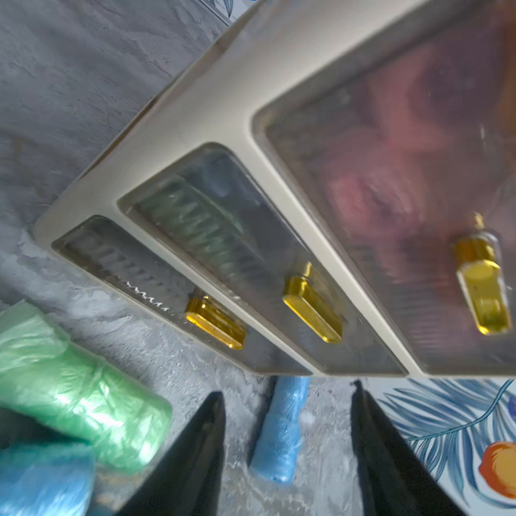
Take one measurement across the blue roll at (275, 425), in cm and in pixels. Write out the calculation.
Physical size ≈ 3.5 cm
Edge pixels: (263, 422), (300, 431)
Size in the image = √((300 - 263)² + (431 - 422)²) = 38 px
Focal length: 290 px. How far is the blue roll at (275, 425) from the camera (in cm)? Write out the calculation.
Distance from the camera = focal length · physical size / size in the image = 290 · 3.5 / 38 = 26.7 cm
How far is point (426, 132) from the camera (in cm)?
8.1
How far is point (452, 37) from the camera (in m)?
0.064
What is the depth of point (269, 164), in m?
0.092
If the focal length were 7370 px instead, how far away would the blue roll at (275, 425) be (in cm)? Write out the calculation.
Distance from the camera = focal length · physical size / size in the image = 7370 · 3.5 / 38 = 678.8 cm
